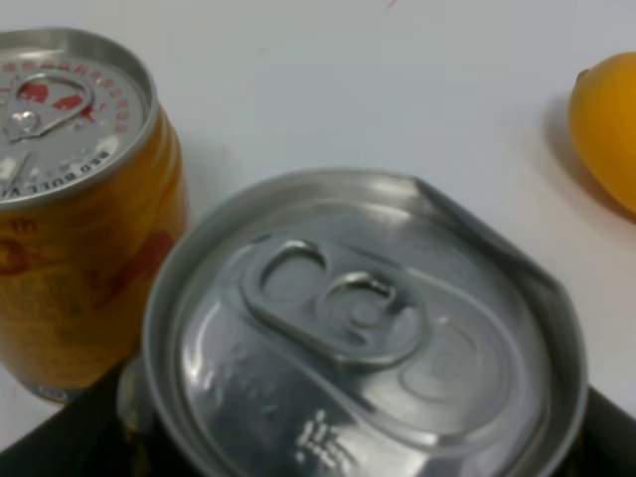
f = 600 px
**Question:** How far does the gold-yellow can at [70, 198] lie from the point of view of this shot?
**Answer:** 4.8 inches

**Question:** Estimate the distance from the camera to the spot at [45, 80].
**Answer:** 5.6 inches

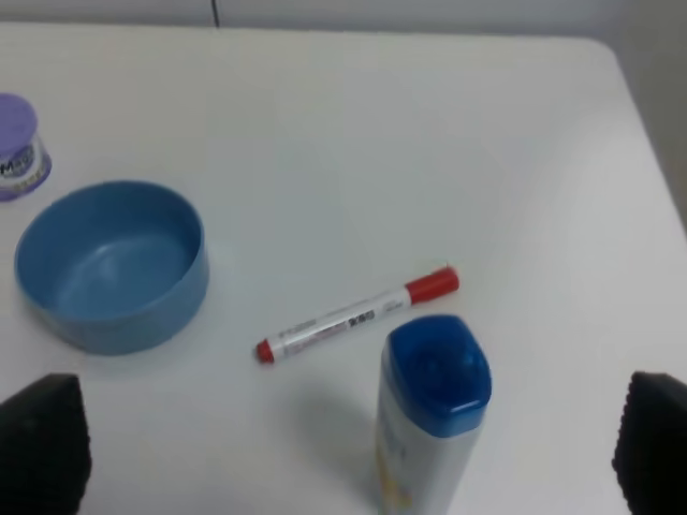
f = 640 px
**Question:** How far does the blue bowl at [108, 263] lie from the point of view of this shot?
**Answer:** 17.4 inches

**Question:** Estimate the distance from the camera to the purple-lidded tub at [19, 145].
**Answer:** 18.0 inches

